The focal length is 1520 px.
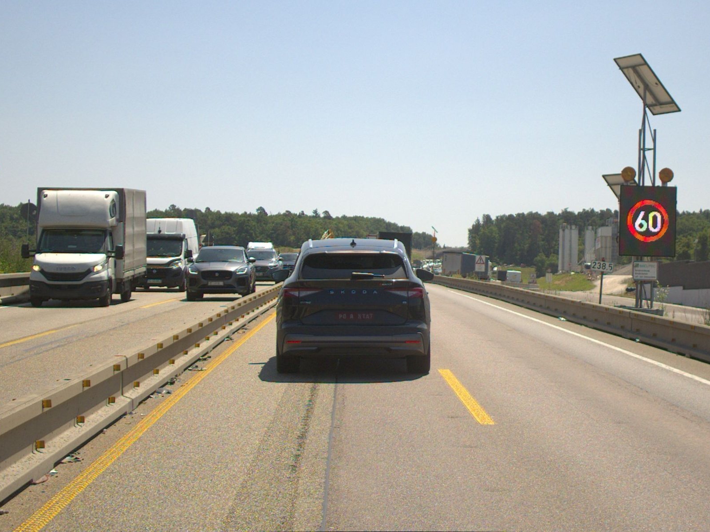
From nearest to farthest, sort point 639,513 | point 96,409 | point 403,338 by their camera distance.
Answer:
point 639,513, point 96,409, point 403,338

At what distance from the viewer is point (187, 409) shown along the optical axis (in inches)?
548

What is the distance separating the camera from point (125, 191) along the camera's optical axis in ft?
134

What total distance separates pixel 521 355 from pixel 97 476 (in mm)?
11638

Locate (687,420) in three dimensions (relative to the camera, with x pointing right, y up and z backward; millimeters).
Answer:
(2932, -1352, -13377)

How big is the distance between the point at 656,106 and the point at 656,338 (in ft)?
37.1

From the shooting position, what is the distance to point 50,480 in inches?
382

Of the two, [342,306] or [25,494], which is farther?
[342,306]

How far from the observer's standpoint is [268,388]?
16094mm

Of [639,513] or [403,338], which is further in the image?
[403,338]

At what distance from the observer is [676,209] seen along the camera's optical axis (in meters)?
35.4

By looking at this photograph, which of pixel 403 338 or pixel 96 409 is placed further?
pixel 403 338

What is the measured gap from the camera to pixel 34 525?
8.23 m

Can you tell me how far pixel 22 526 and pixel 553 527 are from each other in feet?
9.34

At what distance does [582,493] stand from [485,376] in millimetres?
8190

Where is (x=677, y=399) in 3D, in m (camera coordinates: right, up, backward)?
(3.24, -1.34, -15.27)

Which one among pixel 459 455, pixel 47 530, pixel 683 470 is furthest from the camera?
pixel 459 455

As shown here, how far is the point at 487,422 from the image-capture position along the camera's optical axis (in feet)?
42.7

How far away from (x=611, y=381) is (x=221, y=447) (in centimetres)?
690

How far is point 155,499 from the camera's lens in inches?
357

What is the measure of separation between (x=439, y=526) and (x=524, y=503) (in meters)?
0.88

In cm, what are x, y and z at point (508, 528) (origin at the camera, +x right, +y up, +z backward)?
(83, -140, -817)

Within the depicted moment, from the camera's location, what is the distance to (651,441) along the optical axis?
11.8 m
